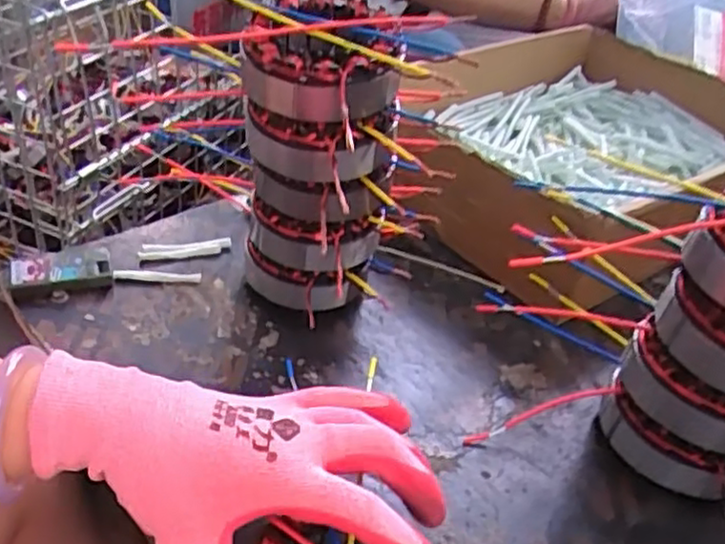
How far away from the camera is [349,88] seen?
0.359m

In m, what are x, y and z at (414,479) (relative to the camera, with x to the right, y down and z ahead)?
(0.022, 0.093, 0.320)

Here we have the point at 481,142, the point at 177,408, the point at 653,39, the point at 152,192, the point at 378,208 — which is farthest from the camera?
the point at 152,192

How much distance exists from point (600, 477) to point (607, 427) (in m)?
0.030

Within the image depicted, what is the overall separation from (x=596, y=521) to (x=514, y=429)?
6.5 cm

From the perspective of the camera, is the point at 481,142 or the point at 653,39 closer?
the point at 481,142

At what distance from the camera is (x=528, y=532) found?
1.254 feet

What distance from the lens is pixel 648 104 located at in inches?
28.29

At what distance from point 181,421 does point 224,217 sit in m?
0.290

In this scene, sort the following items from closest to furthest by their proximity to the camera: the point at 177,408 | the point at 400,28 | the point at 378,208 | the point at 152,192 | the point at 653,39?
the point at 177,408 → the point at 400,28 → the point at 378,208 → the point at 653,39 → the point at 152,192

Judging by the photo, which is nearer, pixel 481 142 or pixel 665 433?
pixel 665 433

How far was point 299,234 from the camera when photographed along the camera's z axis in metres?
0.437

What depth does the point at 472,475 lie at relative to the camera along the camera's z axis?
1.324ft

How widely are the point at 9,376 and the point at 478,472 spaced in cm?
25.4

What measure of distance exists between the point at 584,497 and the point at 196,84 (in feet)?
3.573

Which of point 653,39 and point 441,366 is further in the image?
point 653,39

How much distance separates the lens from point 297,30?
0.377 m

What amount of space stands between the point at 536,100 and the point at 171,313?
0.423m

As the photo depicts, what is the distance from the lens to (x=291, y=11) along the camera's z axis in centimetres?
39.2

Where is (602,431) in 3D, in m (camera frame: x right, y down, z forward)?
(0.140, 0.095, 0.437)

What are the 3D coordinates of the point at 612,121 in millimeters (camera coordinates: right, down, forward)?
(238, -144, 722)

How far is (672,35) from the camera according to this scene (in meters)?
0.740

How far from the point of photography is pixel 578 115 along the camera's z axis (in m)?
0.716
